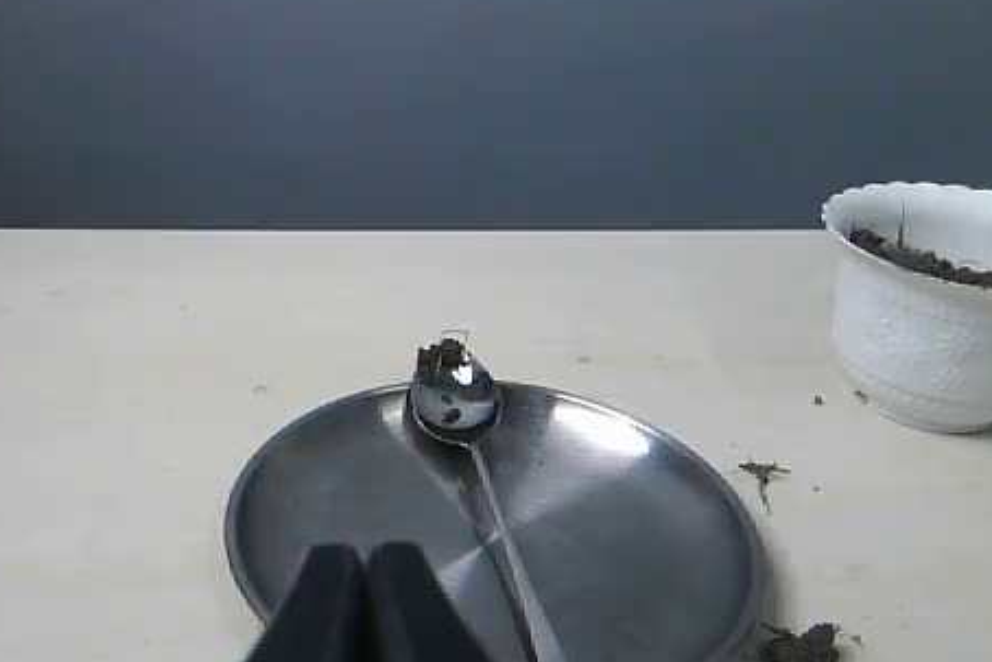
Relative to the gripper, is the pot at pixel (942, 309) on the left?
No.
How far into the scene is the pot at pixel (942, 309), counting from the camera?
About 45.3 cm.
Measure how far the spoon at pixel (486, 499) is from the gripper's fingertips.
About 32.8 cm.
